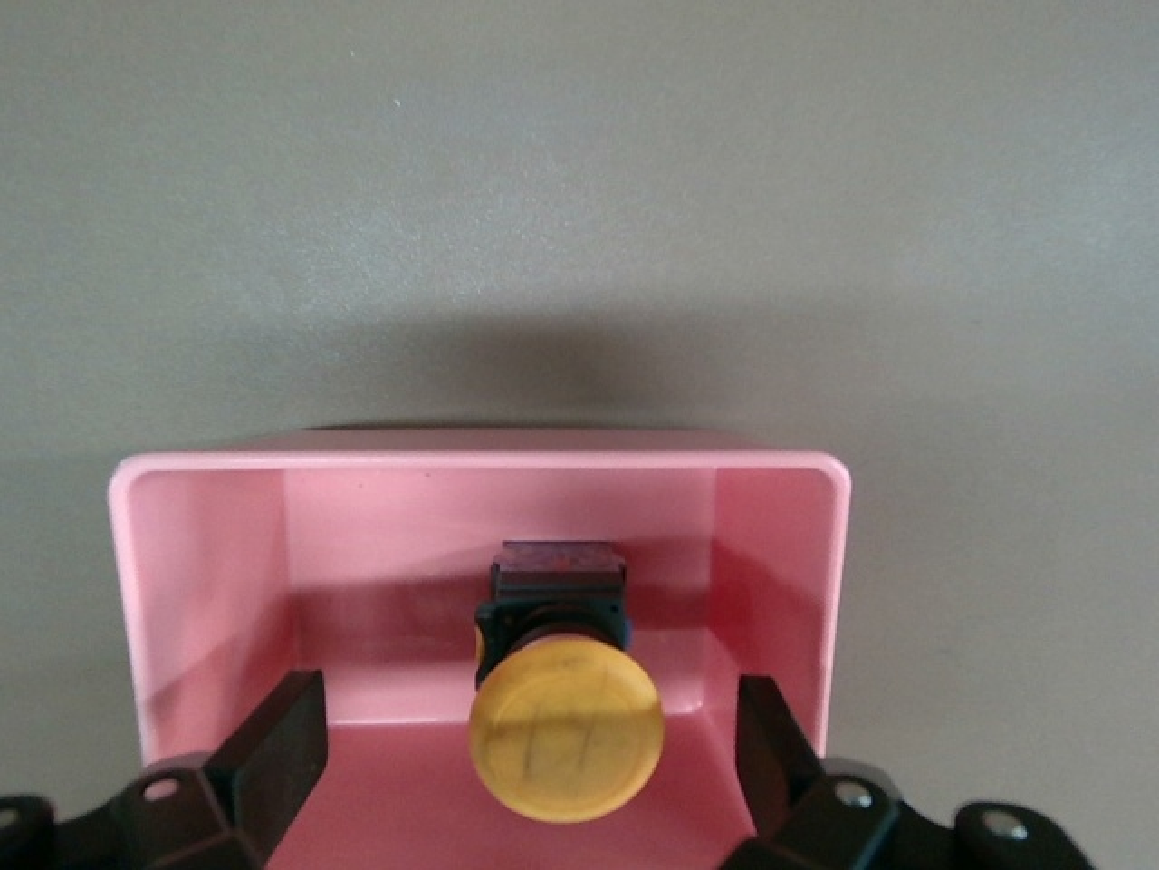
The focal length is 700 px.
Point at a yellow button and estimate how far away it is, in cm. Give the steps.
Location: (565, 716)
Endpoints: (469, 729), (663, 729)
Size in the image = 663 - 469 = 194 px
Real size: about 3.8 cm
Distance from the camera = focal length * real size / size in the image = 700 * 3.8 / 194 = 13.7 cm
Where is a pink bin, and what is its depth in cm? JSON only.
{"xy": [332, 551], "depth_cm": 20.7}
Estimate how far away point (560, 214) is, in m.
0.199
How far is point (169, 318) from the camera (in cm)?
19.4
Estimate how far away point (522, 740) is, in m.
0.135
